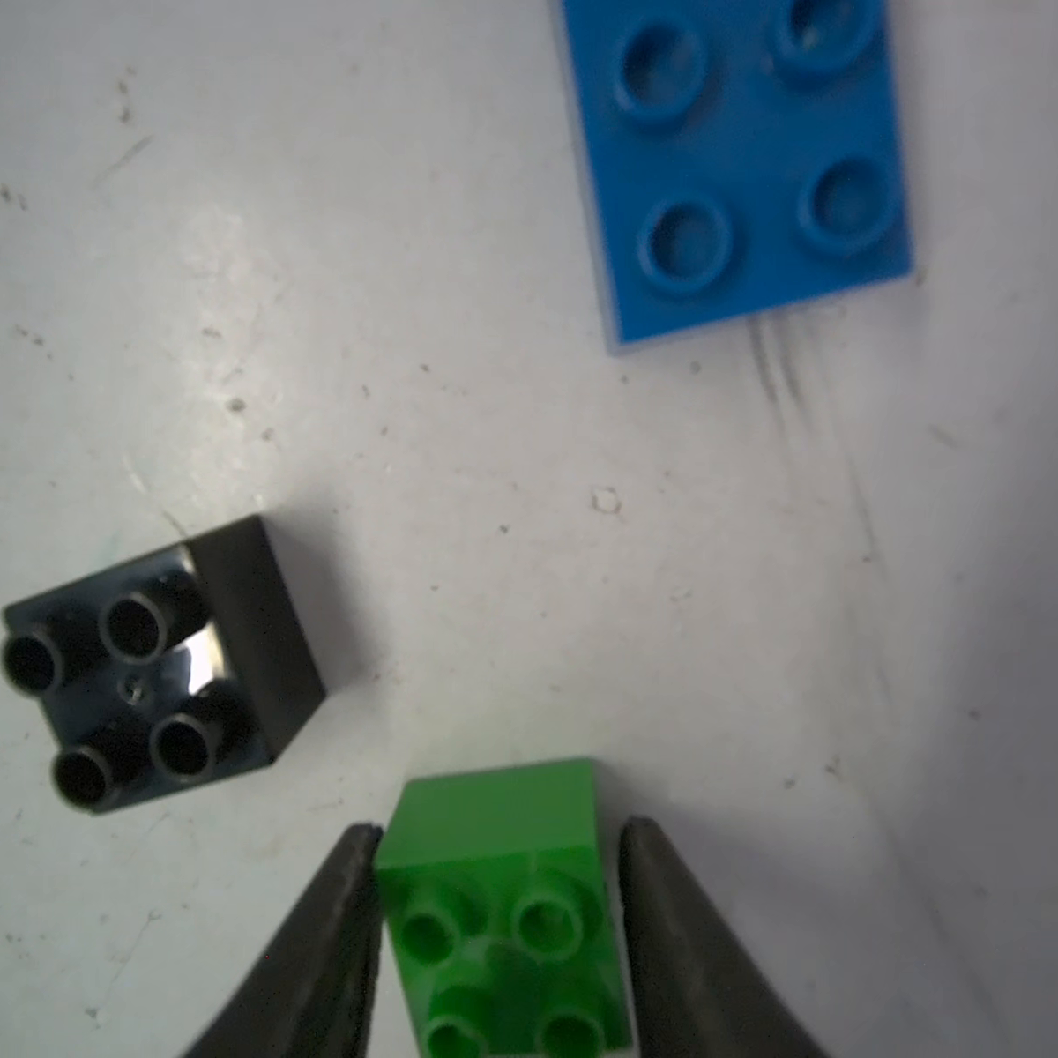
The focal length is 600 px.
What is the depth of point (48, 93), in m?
0.089
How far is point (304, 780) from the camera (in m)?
0.104
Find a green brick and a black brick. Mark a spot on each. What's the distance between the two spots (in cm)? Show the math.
Green brick: pixel (502, 881), depth ≈ 8.1 cm
Black brick: pixel (163, 665), depth ≈ 8.3 cm
Offset in the image plane ≈ 5.4 cm
Depth offset = 8.3 − 8.1 = 0.2 cm
Total distance = √(offset in the image plane² + depth offset²) = √(5.4² + 0.2²) = 5.4 cm
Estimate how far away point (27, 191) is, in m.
0.092
